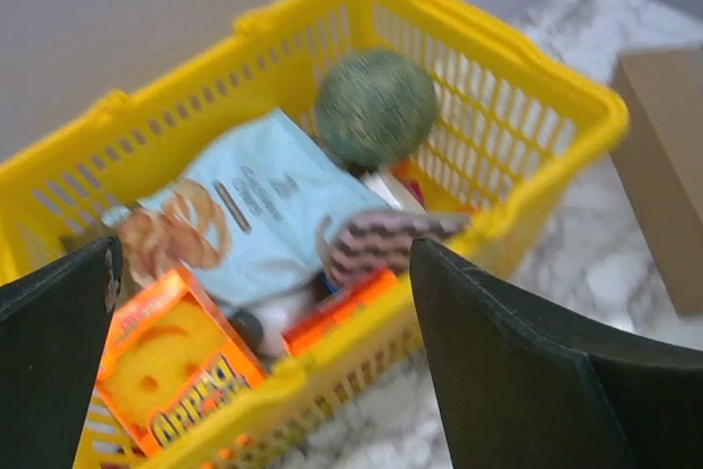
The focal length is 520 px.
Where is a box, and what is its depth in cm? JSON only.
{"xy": [660, 82], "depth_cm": 53.2}
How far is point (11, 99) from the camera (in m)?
0.482
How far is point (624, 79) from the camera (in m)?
0.553
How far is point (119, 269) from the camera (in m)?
0.153
